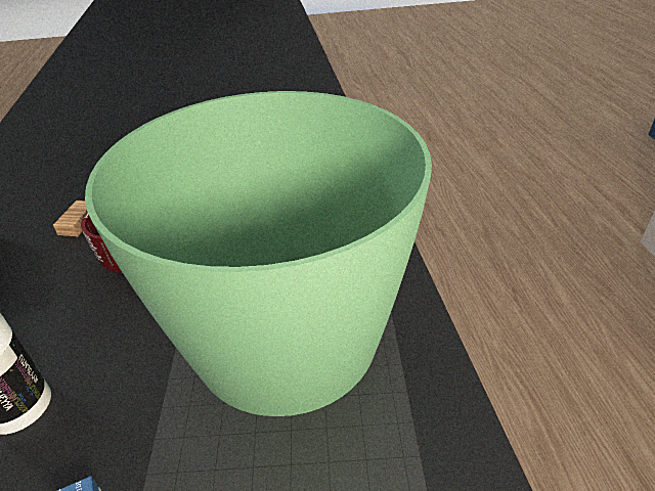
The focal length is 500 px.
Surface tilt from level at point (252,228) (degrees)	79
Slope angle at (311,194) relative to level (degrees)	80
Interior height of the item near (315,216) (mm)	190
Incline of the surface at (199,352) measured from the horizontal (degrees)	80
